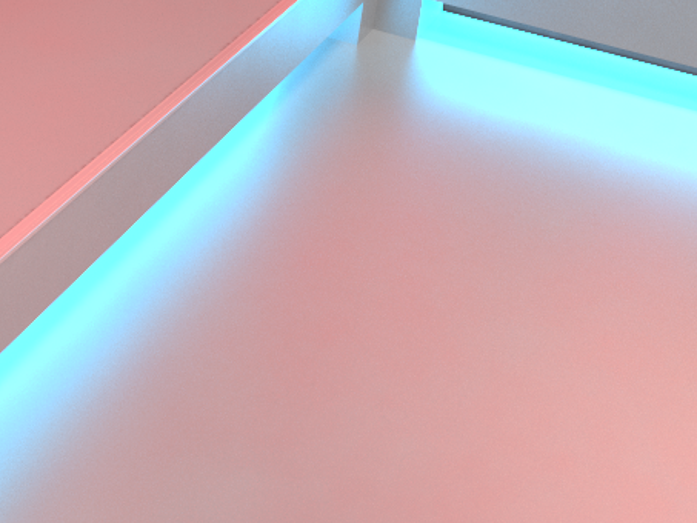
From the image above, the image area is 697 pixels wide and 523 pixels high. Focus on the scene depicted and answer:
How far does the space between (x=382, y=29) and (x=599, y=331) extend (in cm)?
108

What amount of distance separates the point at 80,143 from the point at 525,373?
2.40 feet

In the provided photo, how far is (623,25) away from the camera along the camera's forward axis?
280cm

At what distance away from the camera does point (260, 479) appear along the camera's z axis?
70.1 inches

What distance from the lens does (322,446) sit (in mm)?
1849

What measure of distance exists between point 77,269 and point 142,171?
0.20 metres

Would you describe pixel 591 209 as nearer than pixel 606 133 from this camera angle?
Yes

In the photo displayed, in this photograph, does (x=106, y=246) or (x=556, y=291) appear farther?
(x=556, y=291)

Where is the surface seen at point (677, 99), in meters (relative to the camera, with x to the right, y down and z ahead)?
(0.68, -0.34, 2.89)

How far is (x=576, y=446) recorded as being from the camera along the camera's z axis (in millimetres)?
1924

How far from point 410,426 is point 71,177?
580mm

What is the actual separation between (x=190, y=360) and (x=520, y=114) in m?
1.06

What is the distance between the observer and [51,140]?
1929mm

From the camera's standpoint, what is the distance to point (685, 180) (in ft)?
8.53

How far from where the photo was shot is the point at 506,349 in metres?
2.09

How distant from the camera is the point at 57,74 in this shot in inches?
82.7

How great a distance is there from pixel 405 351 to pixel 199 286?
1.10 feet

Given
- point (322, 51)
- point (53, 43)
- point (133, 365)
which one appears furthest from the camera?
point (322, 51)

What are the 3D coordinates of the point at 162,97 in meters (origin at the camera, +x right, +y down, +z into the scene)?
(-0.29, -0.25, 2.08)

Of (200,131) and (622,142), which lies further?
(622,142)

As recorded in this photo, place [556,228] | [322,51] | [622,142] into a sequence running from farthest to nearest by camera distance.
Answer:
1. [322,51]
2. [622,142]
3. [556,228]

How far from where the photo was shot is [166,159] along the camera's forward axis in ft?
6.87

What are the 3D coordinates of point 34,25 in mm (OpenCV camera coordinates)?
(-525, -395, 2235)
